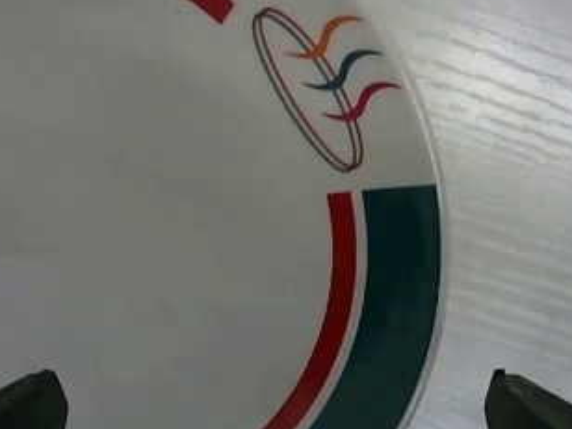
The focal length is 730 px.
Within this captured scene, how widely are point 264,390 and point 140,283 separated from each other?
4.3 cm

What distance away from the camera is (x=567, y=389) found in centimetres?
19.3

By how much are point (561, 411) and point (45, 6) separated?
0.141 meters

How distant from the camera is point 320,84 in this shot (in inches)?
6.71

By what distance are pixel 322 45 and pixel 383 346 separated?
0.073 metres

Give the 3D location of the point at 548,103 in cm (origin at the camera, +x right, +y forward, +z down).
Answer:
(6.4, 17.8, -2.7)

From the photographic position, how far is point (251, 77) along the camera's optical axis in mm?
175

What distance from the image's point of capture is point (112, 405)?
19.5 centimetres

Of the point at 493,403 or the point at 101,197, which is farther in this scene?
the point at 101,197

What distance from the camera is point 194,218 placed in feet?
0.602

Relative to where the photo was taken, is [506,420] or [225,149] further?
[225,149]

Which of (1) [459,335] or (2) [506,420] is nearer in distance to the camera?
(2) [506,420]

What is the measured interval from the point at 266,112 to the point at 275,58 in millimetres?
13

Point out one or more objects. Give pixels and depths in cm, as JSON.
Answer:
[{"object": "green-banded plate", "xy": [56, 205], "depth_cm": 18.5}]

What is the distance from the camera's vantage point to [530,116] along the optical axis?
179mm

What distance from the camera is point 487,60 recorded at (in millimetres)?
177

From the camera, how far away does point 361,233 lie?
177 mm

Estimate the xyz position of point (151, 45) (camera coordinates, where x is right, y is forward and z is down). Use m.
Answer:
(-0.031, 0.175, -0.039)
